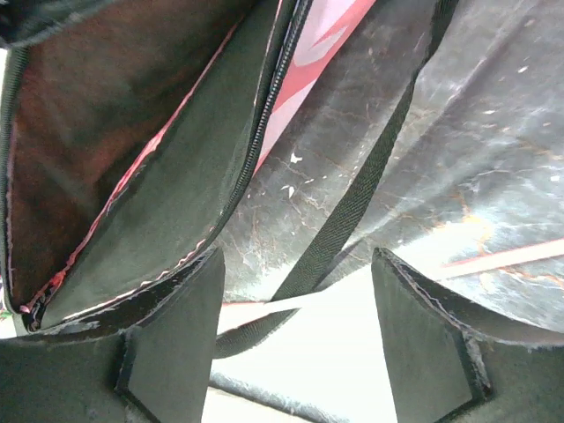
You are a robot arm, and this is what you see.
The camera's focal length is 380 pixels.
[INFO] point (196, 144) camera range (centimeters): 27.6
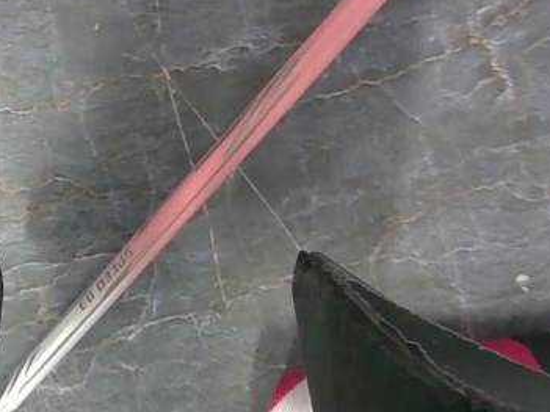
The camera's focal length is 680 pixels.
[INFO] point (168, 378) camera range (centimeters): 17.8
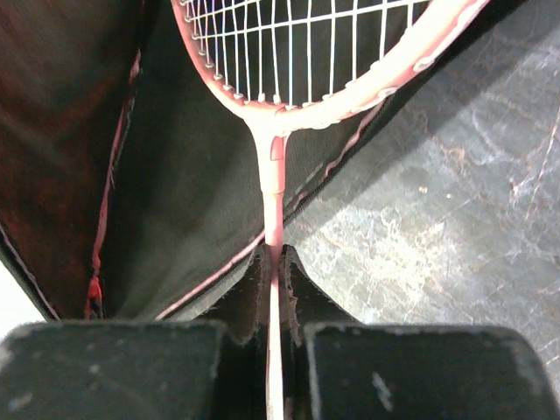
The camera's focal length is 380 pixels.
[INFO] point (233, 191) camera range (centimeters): 23.8
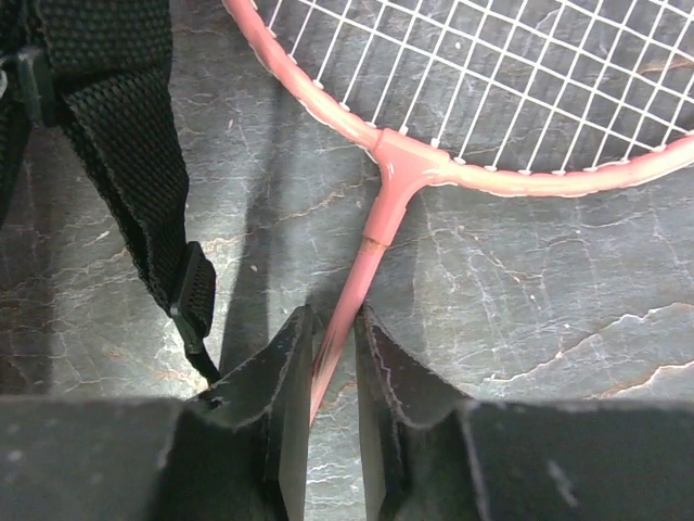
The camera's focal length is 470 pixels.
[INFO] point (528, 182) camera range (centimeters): 14.1
